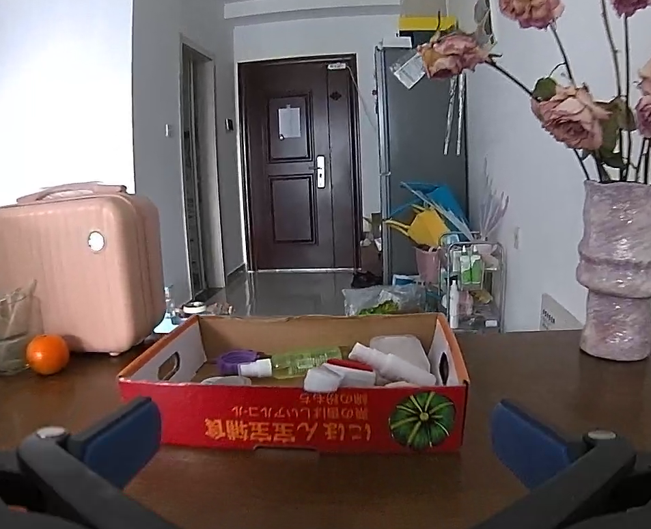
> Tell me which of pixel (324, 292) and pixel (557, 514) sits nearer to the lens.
Pixel (557, 514).
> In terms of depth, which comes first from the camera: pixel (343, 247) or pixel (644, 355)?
Pixel (644, 355).
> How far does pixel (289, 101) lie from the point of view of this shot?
4.85 m.
